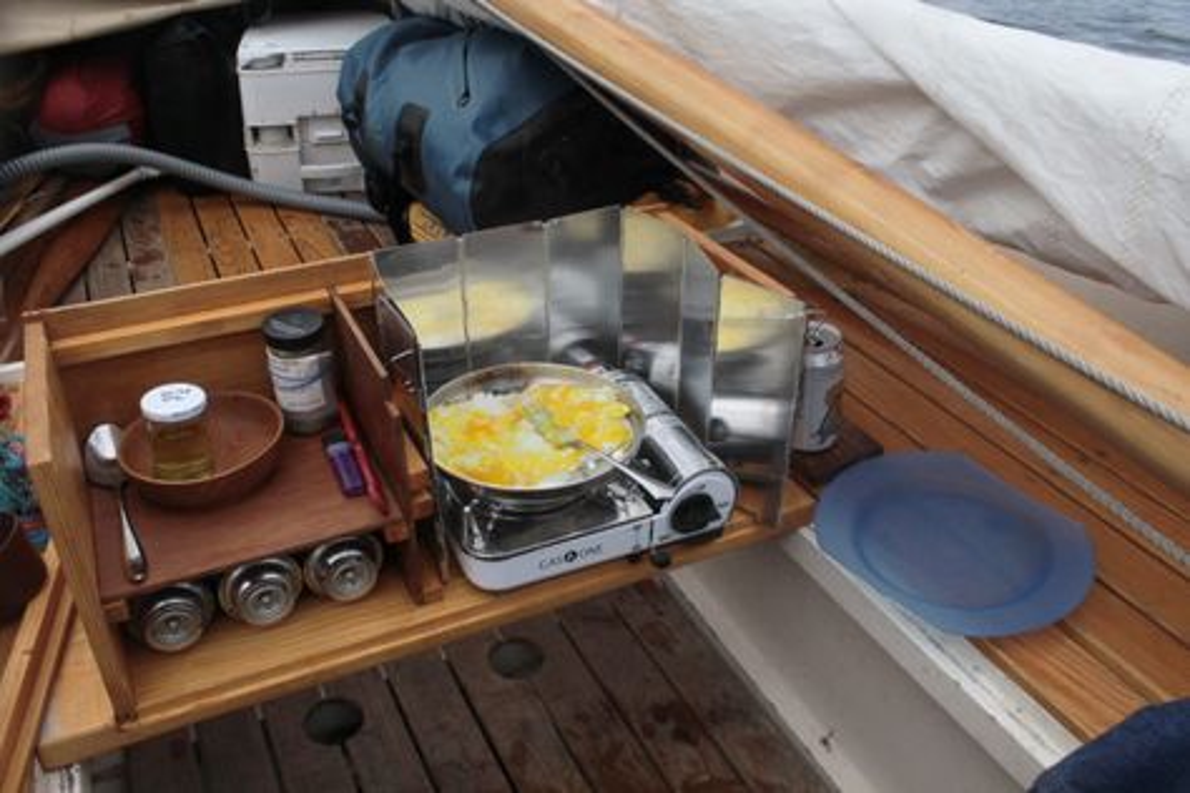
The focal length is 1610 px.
Measure longest side of the blue plastic plate.
30 cm
Need the closer of the blue plastic plate and the black duffel bag at 483,129 to the camera.
the blue plastic plate
Checking: how far is the frying pan at 518,385 from my camera right now?
182 cm
How big is the scrambled egg in pan at 515,437 along its longest side?
21 cm
